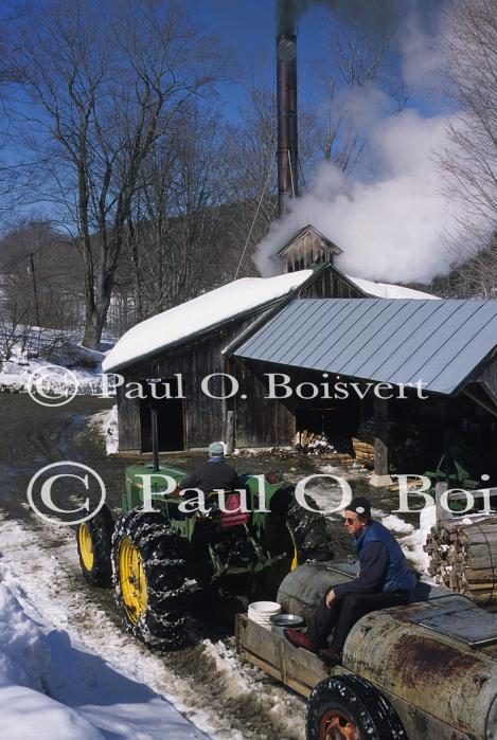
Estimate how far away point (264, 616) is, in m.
6.35
